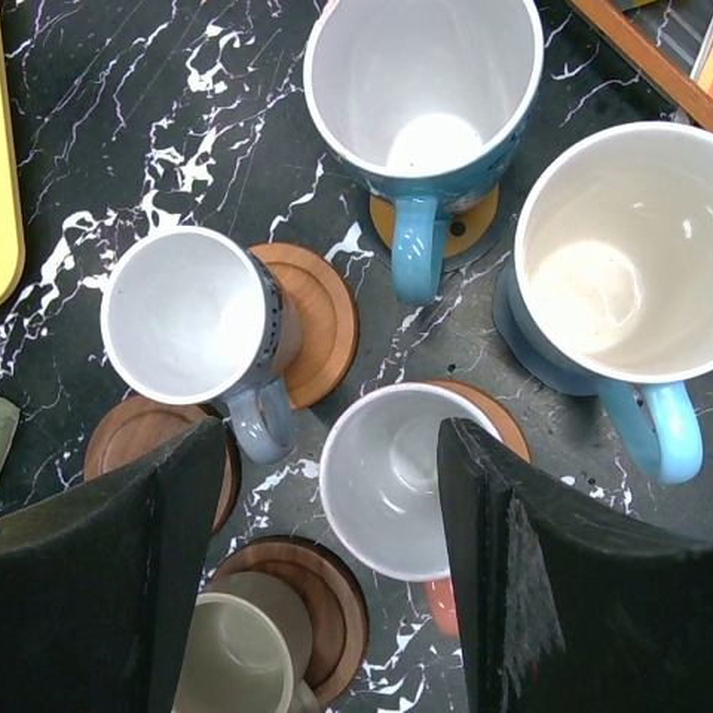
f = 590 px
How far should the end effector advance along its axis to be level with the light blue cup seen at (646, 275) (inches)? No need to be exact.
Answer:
5 inches
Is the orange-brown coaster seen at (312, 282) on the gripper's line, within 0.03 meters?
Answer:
Nope
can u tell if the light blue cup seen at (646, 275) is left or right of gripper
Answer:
Right
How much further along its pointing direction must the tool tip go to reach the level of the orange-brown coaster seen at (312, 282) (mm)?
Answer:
144 millimeters
